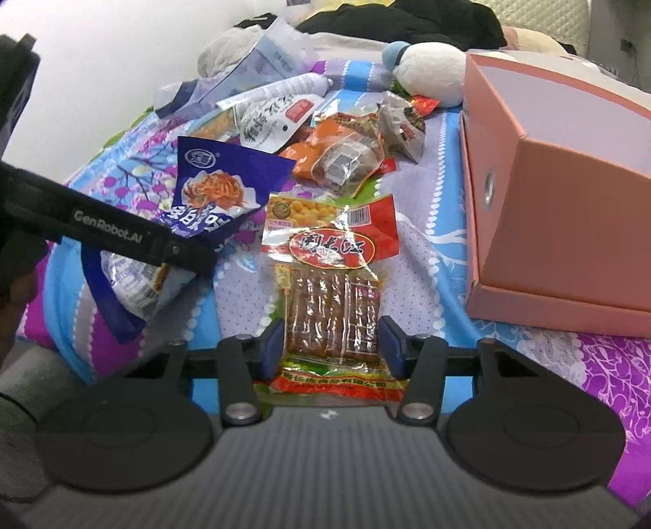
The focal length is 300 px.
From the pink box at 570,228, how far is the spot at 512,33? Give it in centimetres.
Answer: 122.7 cm.
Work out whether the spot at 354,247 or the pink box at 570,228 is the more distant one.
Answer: The spot at 354,247.
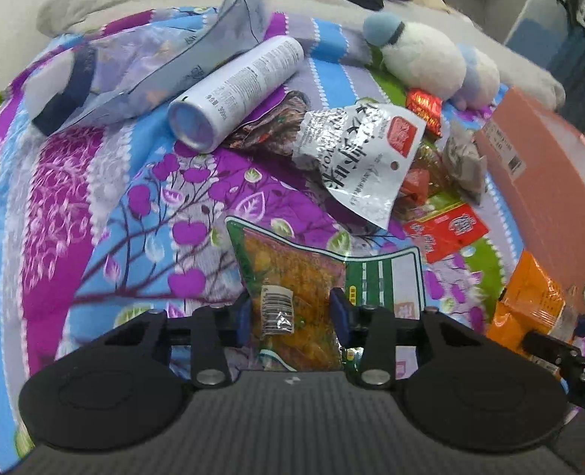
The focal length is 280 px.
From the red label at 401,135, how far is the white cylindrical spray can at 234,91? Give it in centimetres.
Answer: 15.2 cm.
